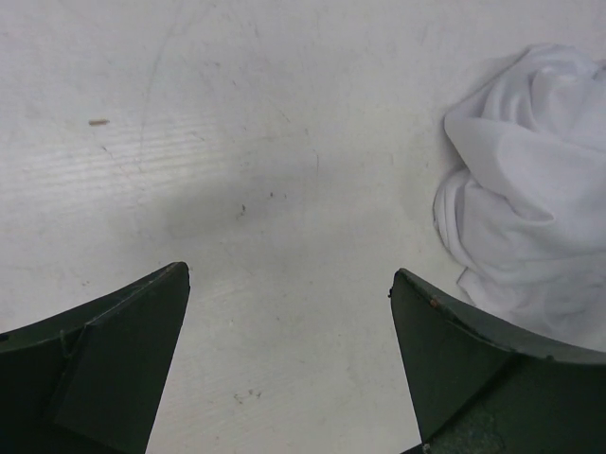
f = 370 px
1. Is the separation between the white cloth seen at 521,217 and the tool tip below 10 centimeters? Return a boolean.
false
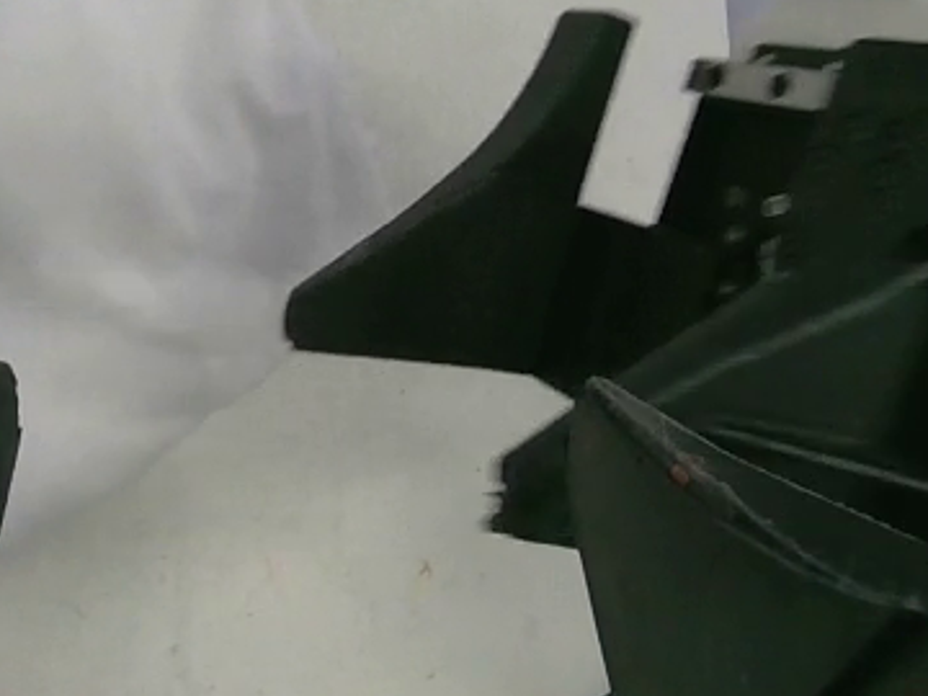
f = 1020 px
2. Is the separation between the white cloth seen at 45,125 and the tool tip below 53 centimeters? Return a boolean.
true
